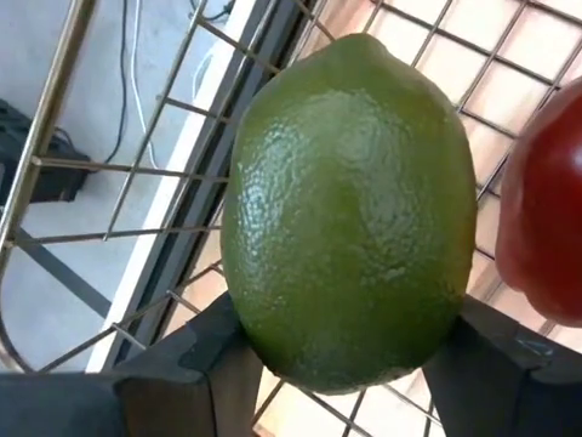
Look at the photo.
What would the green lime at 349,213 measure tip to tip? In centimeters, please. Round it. 7 cm
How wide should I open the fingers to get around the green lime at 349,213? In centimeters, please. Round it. 5 cm
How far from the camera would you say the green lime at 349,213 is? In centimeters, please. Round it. 7 cm
